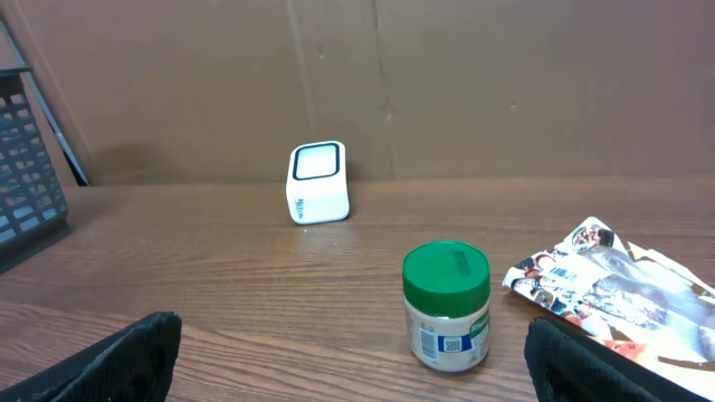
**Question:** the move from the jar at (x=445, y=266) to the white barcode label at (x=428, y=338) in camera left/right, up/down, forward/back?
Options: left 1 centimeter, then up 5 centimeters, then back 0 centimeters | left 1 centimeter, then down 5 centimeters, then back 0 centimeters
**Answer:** left 1 centimeter, then down 5 centimeters, then back 0 centimeters

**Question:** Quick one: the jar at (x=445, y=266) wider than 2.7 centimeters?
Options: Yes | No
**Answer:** Yes

